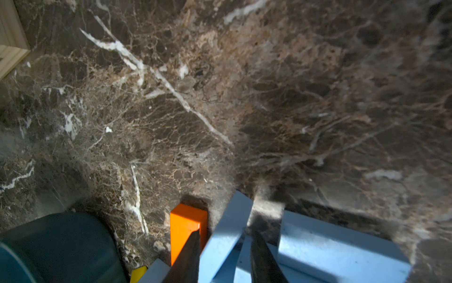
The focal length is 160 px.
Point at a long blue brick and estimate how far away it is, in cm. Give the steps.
Location: (231, 226)
Edge pixels: (212, 233), (234, 245)
Span in the image = sqrt((234 - 212)**2 + (245 - 233)**2) = 25 px
Actual span ~ 1.5 cm
Distance = focal length * actual span / span in the image = 160 * 1.5 / 25 = 9.6 cm
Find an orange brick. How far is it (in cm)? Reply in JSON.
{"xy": [187, 217], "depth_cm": 12.5}
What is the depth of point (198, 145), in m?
0.12
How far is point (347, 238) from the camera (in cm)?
8.9
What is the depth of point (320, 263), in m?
0.09
